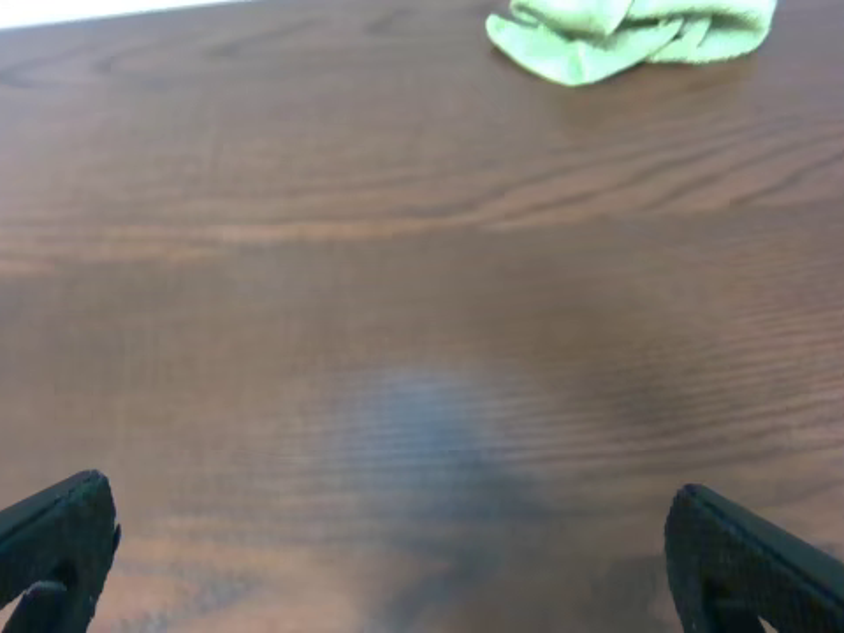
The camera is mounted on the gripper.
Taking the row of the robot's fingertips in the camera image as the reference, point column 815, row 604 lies below it.
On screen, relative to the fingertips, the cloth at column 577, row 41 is higher.
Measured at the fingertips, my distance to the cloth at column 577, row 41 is 41.3 cm.
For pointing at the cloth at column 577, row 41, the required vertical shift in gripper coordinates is up.
